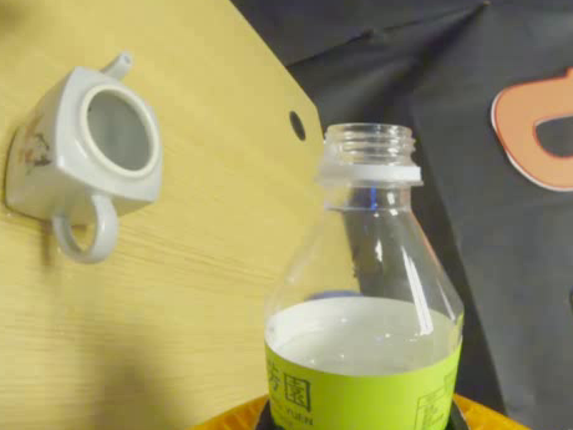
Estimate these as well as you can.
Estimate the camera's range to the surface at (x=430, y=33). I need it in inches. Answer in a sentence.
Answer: From where the picture was taken, the surface at (x=430, y=33) is about 31 inches away.
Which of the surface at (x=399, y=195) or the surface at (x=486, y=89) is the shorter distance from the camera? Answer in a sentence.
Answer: Of the surface at (x=399, y=195) and the surface at (x=486, y=89), the shallower in depth is the surface at (x=399, y=195).
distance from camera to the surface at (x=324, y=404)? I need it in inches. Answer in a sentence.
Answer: In camera coordinates, the surface at (x=324, y=404) has a depth of 4 inches.
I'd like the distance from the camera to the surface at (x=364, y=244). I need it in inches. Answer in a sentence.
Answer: The surface at (x=364, y=244) has a depth from the camera of 4 inches.
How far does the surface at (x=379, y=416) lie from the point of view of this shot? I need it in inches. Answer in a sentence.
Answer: The distance between the camera and the surface at (x=379, y=416) comes out to 4 inches.
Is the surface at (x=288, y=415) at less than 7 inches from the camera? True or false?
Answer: true
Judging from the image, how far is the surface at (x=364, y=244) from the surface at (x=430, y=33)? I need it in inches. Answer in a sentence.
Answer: distance from the surface at (x=364, y=244) to the surface at (x=430, y=33) is roughly 35 inches
